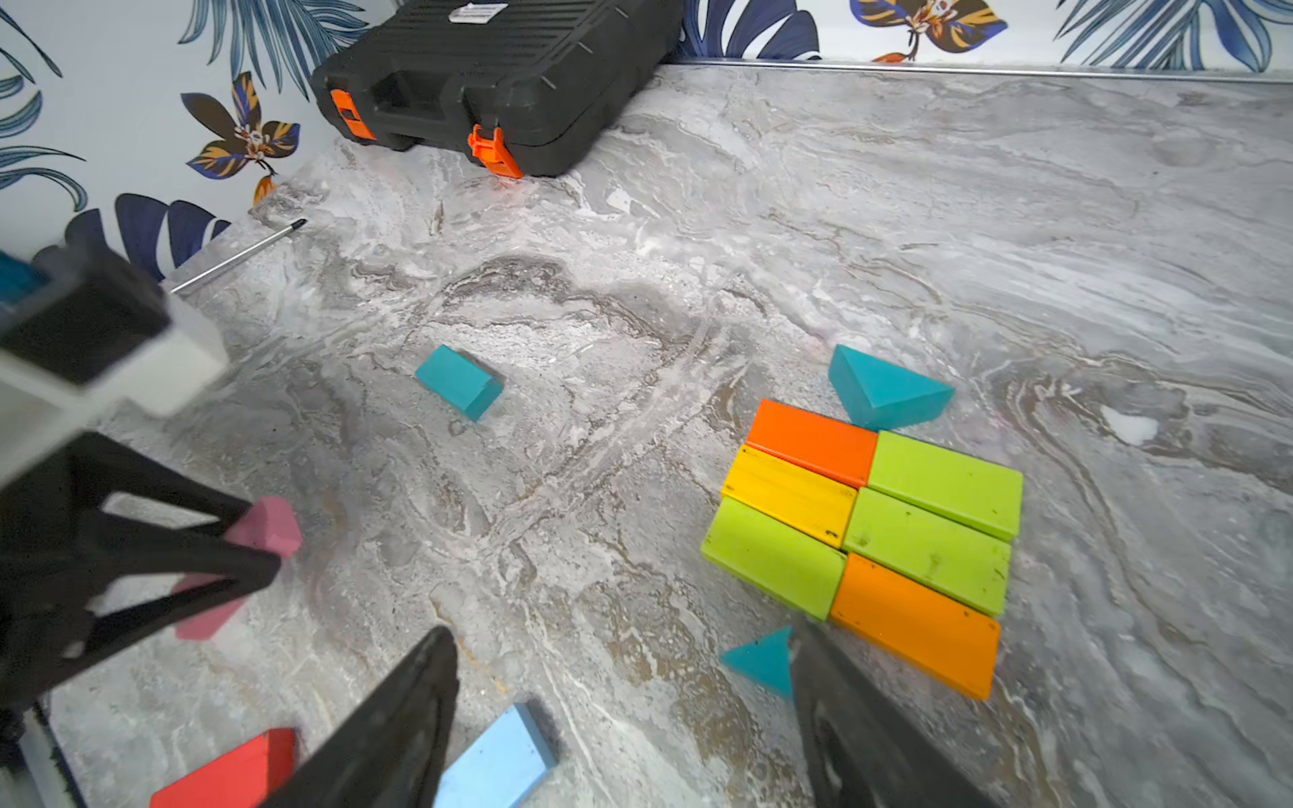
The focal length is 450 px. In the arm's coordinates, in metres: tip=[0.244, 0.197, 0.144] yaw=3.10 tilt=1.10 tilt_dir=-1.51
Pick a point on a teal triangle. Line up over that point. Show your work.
Teal triangle: pixel (882, 392)
Spot straight below the gripper: (685, 702)
Error right in the picture ≈ 0.111 m
Error up in the picture ≈ 0.123 m
Picture right, in the arm's axes = (cos(yaw), sin(yaw)) = (cos(3.10), sin(3.10)) = (-0.999, 0.042)
Picture up, in the arm's axes = (-sin(yaw), cos(yaw)) = (-0.042, -0.999)
Move = error right * picture right + error up * picture up = 0.111 * (-0.999, 0.042) + 0.123 * (-0.042, -0.999) = (-0.116, -0.118) m
New position = tip + move = (0.244, 0.197) + (-0.116, -0.118) = (0.128, 0.079) m
Length of the move = sqrt((-0.116)^2 + (-0.118)^2) = 0.165 m
Already lined up (within 0.02 m)? 0.165 >= 0.02, so no
